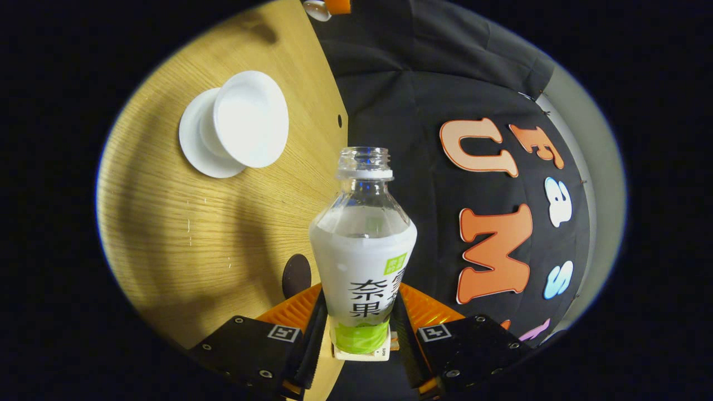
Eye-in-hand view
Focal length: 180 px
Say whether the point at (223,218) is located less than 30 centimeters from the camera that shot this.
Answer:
yes
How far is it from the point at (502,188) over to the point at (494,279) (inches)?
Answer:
14.5 inches or so.
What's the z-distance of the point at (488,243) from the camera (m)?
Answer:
Its depth is about 0.470 meters.
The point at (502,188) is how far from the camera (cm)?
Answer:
Depth: 50.0 centimeters.
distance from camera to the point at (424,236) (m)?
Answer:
I'd say 0.540 meters.
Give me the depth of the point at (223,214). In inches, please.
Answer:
The depth is 5.2 inches.
